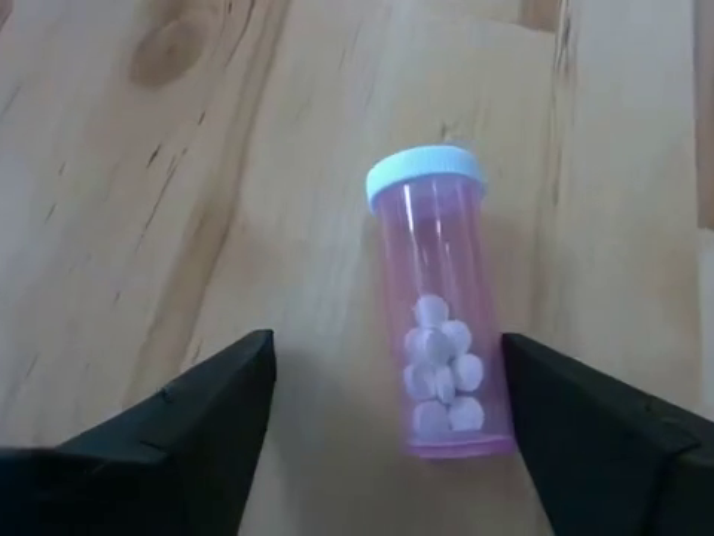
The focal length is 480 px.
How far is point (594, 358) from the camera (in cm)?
11.8
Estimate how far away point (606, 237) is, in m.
0.128
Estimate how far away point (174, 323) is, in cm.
11.4
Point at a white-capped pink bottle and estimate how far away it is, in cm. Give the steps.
Pixel: (426, 180)
Opposite edges: (421, 148), (456, 455)
Apparent size = sqrt((456 - 421)^2 + (455 - 148)^2) = 309 px
Physical size ≈ 6.2 cm
Depth = focal length * physical size / apparent size = 480 * 6.2 / 309 = 9.6 cm
